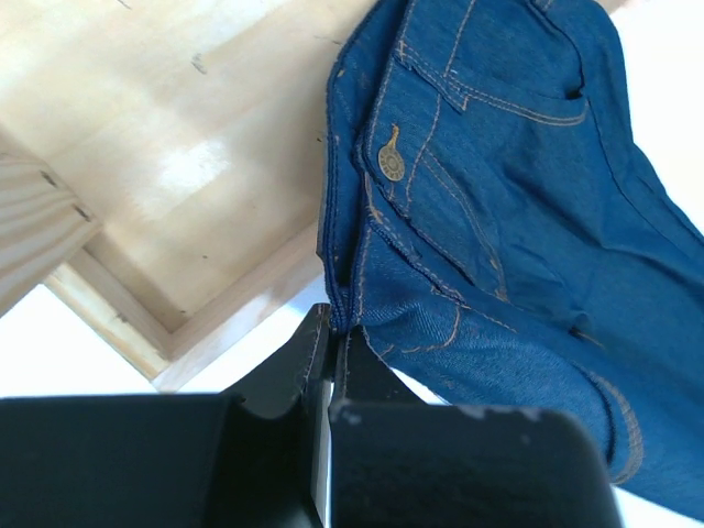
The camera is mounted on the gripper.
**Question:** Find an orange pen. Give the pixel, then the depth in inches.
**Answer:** no orange pen in view

**Question:** Say the depth of the brass waist button. [inches]
**Answer:** 10.0 inches

**Question:** Not the pixel distance, the real one: how far is the spot at pixel (255, 167) from the spot at pixel (177, 143)? [inches]
**Answer:** 1.9 inches

